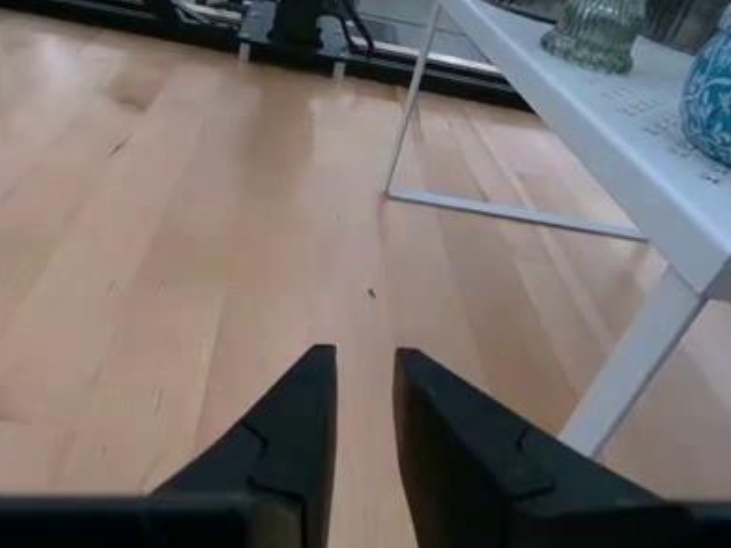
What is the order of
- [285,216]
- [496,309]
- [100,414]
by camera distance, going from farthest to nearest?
[285,216]
[496,309]
[100,414]

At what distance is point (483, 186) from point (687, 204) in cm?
38.2

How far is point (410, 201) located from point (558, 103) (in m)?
0.262

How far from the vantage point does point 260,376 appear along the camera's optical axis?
0.282 m

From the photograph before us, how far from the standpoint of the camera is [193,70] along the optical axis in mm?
595

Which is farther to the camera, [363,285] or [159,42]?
[159,42]

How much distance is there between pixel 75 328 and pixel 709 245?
255 millimetres

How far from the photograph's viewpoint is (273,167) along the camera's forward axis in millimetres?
463

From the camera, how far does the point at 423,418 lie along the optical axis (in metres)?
0.087

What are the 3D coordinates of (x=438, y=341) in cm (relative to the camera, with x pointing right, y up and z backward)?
(3.9, -3.7, -33.6)

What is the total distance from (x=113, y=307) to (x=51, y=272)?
1.67 inches

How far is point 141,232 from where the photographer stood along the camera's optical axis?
352 millimetres

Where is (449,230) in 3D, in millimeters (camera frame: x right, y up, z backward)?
(60, 31, -444)

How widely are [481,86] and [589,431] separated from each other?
2.015 ft

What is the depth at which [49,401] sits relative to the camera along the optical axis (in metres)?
0.240

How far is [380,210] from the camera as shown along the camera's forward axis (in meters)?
0.446

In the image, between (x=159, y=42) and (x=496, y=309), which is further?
(x=159, y=42)

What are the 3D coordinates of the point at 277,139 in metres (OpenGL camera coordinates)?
(-0.074, 0.113, -0.507)

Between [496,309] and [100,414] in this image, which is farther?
[496,309]

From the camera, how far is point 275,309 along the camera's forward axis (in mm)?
325

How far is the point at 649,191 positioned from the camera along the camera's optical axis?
15.7 cm

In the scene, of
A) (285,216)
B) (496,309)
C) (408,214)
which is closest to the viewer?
(496,309)

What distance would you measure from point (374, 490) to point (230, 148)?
0.310 m
